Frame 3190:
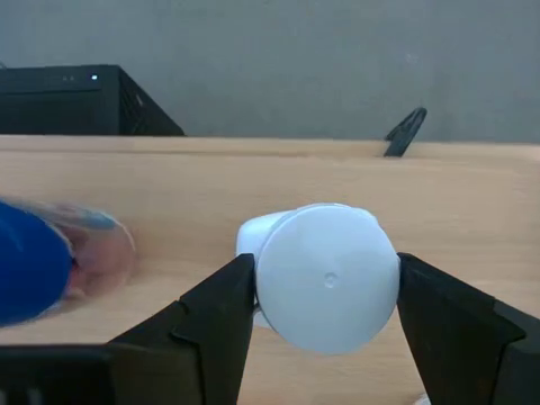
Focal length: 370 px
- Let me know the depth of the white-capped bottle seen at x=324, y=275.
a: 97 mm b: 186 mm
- a
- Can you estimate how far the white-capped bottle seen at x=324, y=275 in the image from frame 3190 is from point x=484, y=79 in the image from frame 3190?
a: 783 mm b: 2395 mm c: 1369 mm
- c
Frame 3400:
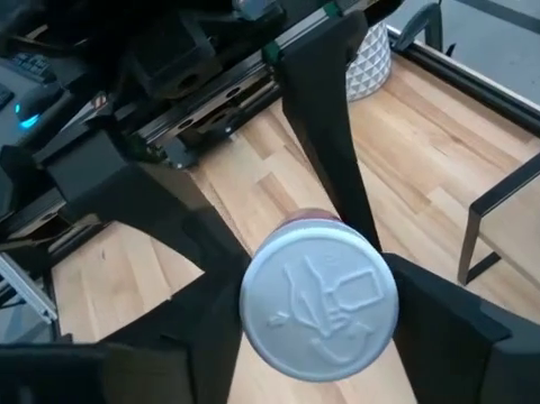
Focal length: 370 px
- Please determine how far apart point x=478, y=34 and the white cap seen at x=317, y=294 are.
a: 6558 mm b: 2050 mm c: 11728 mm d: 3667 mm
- b
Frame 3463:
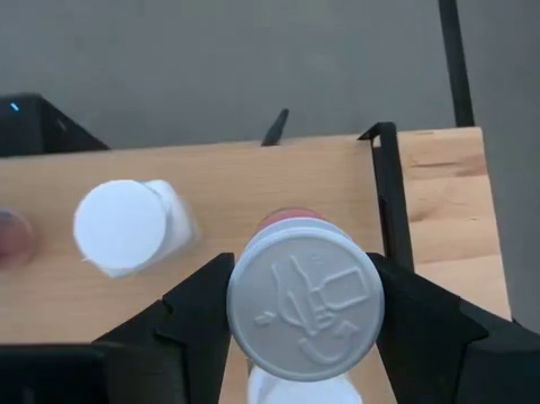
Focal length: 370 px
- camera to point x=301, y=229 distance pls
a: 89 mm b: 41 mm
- a
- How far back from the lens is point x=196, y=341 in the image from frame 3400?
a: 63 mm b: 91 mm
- a
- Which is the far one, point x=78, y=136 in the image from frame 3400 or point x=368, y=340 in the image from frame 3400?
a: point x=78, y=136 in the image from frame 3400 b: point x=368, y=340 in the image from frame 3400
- a
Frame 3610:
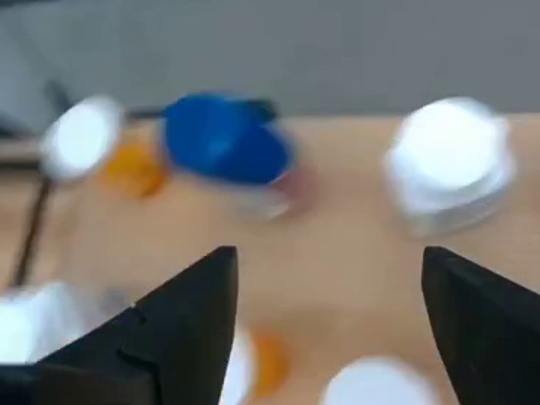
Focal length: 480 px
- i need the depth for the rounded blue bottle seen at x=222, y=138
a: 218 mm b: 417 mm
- a
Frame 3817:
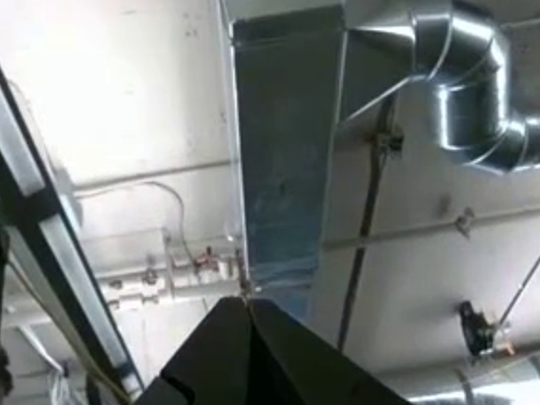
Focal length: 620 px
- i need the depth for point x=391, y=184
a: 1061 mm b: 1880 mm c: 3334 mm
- c
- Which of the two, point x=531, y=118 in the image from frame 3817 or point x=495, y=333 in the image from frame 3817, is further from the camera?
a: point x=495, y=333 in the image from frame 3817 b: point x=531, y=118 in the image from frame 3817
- a
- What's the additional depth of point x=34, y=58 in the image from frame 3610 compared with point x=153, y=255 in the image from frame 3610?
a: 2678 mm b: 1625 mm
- b
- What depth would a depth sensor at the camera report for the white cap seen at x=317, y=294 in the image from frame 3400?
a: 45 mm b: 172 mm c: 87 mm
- c
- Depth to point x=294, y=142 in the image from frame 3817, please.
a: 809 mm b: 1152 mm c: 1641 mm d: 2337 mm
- d
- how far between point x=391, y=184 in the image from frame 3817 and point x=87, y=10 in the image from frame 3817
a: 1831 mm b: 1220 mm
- a
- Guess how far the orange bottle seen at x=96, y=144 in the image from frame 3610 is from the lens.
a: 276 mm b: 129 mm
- a
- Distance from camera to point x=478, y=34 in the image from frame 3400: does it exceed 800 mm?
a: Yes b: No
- a
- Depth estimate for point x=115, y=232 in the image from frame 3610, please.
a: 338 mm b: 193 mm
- a
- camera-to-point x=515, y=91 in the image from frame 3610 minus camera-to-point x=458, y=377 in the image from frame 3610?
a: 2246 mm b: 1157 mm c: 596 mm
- b
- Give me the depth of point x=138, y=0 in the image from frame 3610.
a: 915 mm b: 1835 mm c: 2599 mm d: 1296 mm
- b
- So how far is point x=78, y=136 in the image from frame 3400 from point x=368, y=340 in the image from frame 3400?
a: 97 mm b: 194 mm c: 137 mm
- a
